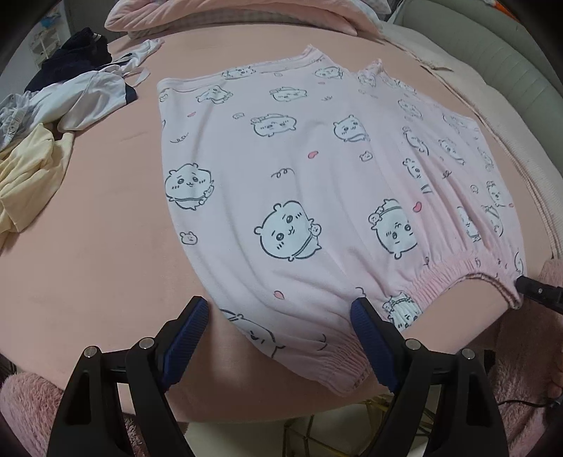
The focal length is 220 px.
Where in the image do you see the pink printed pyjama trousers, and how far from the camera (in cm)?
(282, 158), 16.9 cm

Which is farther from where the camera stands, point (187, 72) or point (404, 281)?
point (187, 72)

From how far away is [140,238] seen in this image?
14.8 cm

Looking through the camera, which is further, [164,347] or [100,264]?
[100,264]

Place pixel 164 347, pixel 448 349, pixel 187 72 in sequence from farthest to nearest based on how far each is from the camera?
1. pixel 187 72
2. pixel 448 349
3. pixel 164 347

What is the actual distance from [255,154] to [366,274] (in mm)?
126

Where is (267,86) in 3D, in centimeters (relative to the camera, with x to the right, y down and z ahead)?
(-1.3, -19.2, 22.5)

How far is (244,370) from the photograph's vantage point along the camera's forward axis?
12.0cm

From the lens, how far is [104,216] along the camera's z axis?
153 mm

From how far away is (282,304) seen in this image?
0.13m

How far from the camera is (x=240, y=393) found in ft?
0.37

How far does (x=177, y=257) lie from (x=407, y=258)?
16.5cm

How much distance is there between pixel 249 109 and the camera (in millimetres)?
200

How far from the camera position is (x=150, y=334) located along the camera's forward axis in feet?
0.41

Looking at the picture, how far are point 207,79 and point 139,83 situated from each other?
14.7cm

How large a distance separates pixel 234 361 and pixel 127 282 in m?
0.10

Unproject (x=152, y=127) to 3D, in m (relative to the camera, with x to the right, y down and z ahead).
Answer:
(-0.143, -0.128, 0.195)

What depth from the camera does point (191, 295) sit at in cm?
13.6
